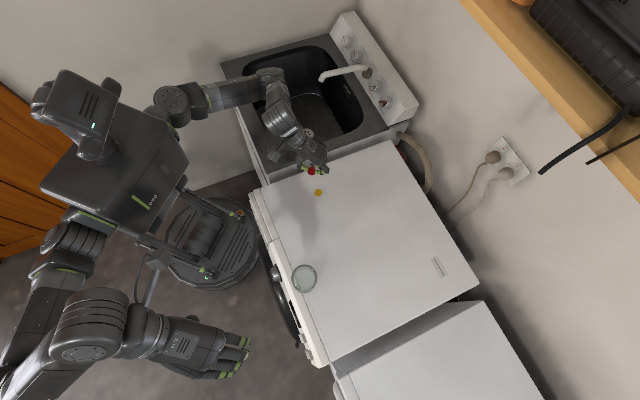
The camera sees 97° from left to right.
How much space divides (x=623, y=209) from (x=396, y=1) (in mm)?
885

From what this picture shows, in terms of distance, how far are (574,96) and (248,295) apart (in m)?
1.687

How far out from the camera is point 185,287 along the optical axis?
5.601ft

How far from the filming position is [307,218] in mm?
980

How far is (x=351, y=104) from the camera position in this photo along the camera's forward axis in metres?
1.198

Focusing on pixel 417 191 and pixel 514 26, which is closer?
pixel 514 26

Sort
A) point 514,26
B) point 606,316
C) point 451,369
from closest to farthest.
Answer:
point 514,26
point 606,316
point 451,369

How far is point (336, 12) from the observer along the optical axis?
46.91 inches

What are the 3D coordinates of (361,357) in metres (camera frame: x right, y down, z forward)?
(0.139, 0.529, 0.956)

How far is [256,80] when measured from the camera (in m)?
0.932

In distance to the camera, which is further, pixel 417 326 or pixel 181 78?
pixel 181 78

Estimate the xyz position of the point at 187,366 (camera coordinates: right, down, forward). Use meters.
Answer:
(-0.200, 0.252, 0.430)

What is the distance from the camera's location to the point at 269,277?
1.036m

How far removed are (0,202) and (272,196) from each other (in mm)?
1376

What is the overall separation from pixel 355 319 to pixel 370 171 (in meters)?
0.515

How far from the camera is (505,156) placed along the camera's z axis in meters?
0.798

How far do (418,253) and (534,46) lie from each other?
66.3 cm

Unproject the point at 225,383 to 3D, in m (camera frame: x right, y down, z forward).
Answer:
(-0.510, 0.991, 1.538)

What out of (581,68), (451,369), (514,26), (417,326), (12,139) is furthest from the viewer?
(12,139)

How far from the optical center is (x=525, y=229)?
2.747 ft

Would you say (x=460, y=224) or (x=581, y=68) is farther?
(x=460, y=224)

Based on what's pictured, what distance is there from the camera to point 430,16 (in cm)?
87.0

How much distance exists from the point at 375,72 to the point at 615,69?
80.2 cm
